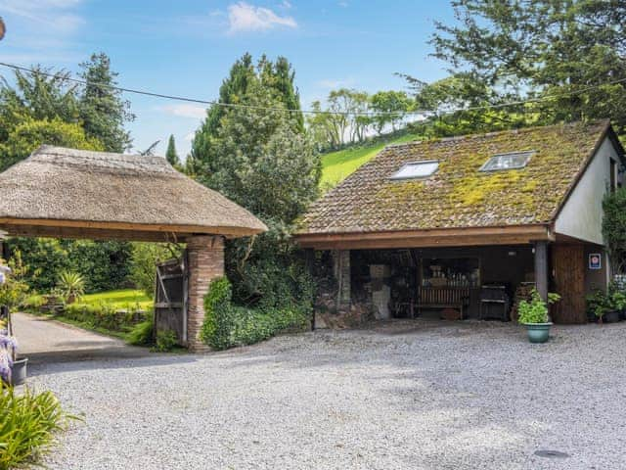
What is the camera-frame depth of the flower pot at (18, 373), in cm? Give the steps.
Opposite edges: (20, 358), (18, 385)
True size parallel to the image plane ≈ 38.2 cm
Size in the image = √((20 - 18)² + (385 - 358)²) = 27 px
Focal length ≈ 610 px
Depth = focal length × true size / size in the image = 610 × 38.2 / 27 = 863.0 cm
